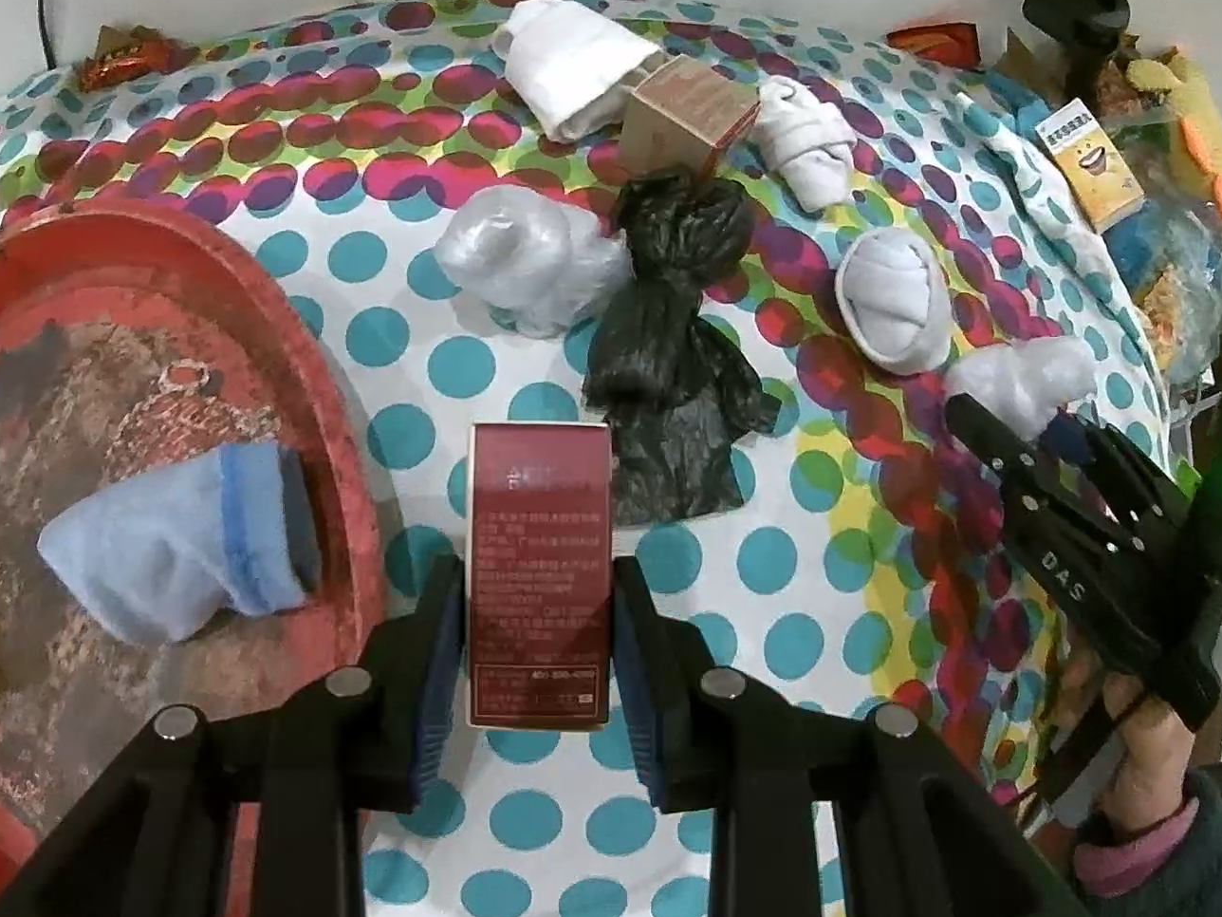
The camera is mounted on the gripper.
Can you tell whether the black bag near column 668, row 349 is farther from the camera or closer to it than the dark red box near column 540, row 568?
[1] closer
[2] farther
2
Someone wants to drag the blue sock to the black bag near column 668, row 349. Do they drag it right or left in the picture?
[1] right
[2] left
1
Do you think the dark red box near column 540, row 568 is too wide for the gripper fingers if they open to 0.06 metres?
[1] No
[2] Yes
1
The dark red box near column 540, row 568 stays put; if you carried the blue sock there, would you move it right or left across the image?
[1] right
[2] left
1
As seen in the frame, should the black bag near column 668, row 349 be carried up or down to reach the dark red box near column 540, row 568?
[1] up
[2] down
2
